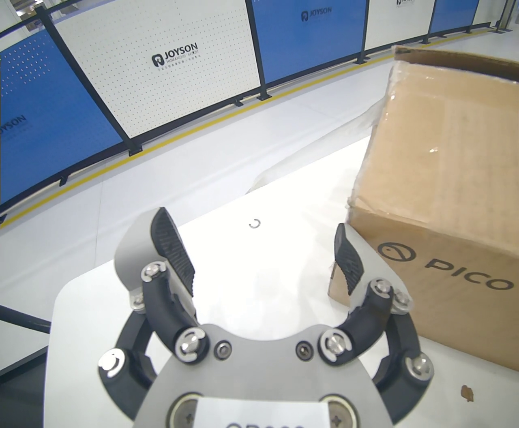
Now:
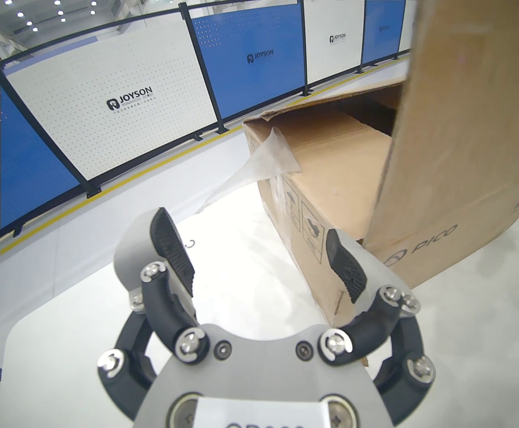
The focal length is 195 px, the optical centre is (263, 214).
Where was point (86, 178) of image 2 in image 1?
[129, 136]
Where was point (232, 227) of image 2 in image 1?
[303, 209]
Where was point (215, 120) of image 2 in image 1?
[258, 84]
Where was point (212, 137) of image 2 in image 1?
[254, 103]
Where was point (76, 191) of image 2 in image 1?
[119, 148]
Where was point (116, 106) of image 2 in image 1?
[161, 62]
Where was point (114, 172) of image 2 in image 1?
[155, 132]
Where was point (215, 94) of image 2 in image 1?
[262, 55]
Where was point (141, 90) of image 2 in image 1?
[186, 47]
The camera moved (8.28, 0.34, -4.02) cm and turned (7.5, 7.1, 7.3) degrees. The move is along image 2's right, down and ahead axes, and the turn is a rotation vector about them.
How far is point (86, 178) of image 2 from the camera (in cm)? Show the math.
Same point in image 1: (129, 136)
Lens distortion: too large to triangulate
Depth by eye ≈ 174.4 cm
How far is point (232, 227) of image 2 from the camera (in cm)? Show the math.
Same point in image 1: (303, 209)
Lens distortion: small
Corrected for the turn = (303, 209) rotated by (-7.5, -7.1, -7.3) degrees = (279, 231)
Parallax in x = 279 - 232 = 47 px
Pixels from centre = 279 - 263 = 16 px
Depth = (focal length * move right - pixels from centre * move ahead) / parallax = (195 * 8.28 - 16 * (-4.02)) / 47 = (1614.6 - (-64.32)) / 47 = 1678.92 / 47 = 35.7 cm
